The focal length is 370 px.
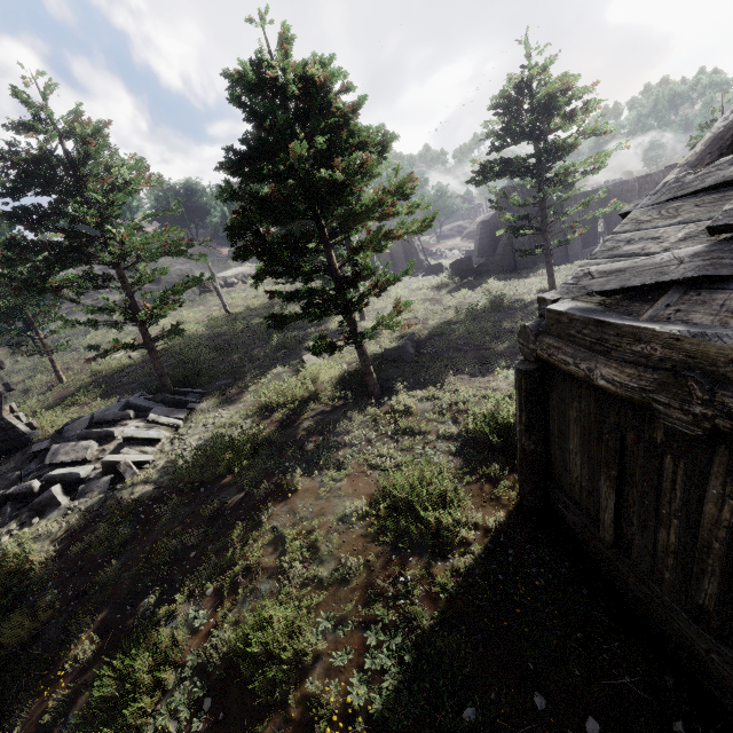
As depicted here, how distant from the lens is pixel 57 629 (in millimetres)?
6406

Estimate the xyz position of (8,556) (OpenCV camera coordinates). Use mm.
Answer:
(-8087, 4283, 8281)

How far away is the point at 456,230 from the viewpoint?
58719mm

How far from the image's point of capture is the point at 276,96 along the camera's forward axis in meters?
8.62

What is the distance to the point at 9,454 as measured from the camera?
13930 millimetres

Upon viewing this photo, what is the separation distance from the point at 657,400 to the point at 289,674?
5348 millimetres

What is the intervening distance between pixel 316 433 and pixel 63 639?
6.00m

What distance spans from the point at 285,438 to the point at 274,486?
208cm

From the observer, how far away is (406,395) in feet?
34.2

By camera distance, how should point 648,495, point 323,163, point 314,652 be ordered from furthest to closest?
point 323,163, point 314,652, point 648,495

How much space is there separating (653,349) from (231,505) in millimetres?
8020

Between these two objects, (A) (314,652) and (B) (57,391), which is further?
(B) (57,391)

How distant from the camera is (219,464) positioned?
9461mm

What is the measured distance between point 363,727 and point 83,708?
3.84m

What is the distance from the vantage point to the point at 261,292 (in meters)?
36.4

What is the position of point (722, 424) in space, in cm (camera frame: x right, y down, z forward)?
(269, 44, 278)

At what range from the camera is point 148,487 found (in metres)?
9.55

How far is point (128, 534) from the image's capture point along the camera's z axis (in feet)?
26.3

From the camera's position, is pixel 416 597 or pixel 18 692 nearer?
pixel 416 597

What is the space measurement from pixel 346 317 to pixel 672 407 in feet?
22.9

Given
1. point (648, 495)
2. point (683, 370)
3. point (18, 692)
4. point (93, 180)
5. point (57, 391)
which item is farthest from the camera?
point (57, 391)

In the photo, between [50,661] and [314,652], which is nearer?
[314,652]

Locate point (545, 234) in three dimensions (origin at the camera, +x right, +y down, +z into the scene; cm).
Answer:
(920, -679, 1881)
